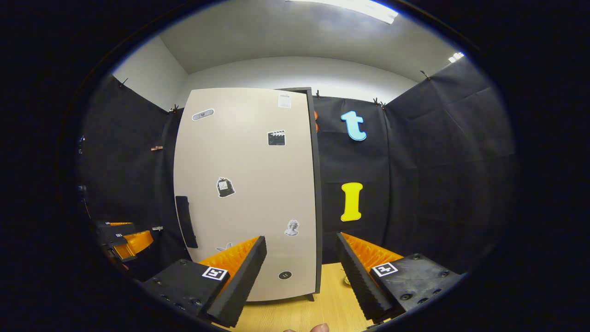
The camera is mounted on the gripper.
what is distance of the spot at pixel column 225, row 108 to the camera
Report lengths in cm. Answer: Approximately 32.9 cm.
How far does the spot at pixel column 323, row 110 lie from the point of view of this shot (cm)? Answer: Estimated at 108.6 cm.
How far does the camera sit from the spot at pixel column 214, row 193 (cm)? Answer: It's roughly 29.5 cm from the lens.
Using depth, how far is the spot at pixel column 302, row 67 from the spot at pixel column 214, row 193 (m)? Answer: Somewhere around 1.610 m.
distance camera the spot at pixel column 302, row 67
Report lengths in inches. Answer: It's 48.2 in away.
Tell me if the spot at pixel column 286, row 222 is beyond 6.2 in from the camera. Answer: Yes
